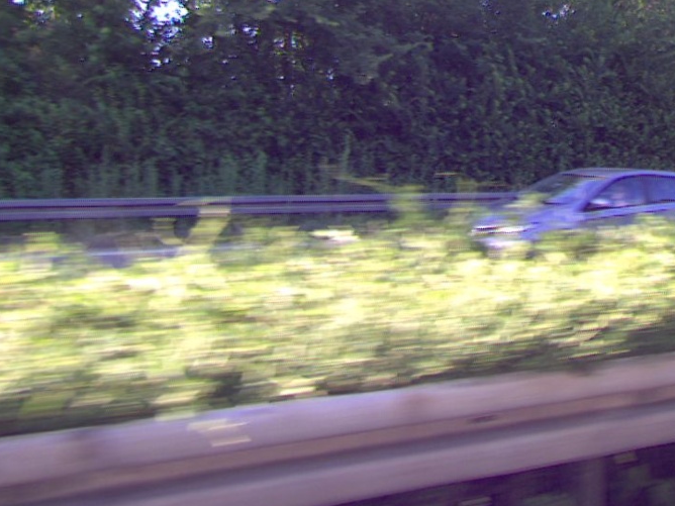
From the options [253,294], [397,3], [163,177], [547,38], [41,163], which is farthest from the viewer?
[547,38]

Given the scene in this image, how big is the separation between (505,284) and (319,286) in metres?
0.67

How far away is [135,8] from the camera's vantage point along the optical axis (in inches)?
798

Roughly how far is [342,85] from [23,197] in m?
7.57

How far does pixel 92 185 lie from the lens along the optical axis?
17532 millimetres

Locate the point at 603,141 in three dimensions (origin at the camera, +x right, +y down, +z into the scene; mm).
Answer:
(6704, -2646, 24386)

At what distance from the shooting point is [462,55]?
22886 millimetres

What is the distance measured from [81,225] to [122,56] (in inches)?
198

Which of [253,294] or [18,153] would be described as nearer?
[253,294]

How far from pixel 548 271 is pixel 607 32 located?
2250 centimetres

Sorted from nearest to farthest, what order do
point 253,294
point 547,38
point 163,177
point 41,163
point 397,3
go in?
point 253,294
point 41,163
point 163,177
point 397,3
point 547,38

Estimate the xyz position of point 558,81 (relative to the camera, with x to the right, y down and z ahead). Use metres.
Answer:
(5.44, -4.03, 23.83)

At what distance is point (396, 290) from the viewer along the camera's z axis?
123 inches

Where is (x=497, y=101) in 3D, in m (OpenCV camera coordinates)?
(3.77, -3.39, 22.90)

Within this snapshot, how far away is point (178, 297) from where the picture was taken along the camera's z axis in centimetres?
334

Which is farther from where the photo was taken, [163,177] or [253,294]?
[163,177]

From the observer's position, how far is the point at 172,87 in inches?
781

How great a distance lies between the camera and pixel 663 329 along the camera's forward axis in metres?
3.40

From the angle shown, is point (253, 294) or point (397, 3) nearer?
point (253, 294)

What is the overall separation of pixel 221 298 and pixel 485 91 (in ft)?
66.9

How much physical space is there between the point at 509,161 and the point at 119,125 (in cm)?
922

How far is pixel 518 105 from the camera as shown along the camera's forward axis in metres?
23.6

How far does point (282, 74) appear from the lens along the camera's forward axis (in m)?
23.7
